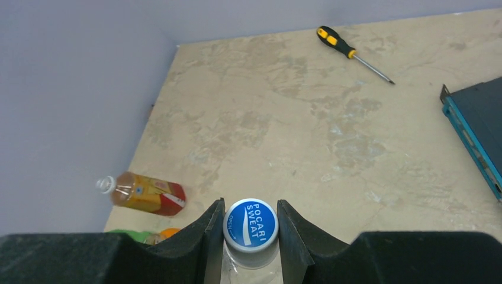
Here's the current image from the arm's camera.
With the orange bottle as the goal, is the required motion of the blue cap seen at (250, 220) to the left or to the right in the image?
=> left
To end up at the orange bottle, does the blue cap seen at (250, 220) have to move farther from the camera or closer to it?
=> farther
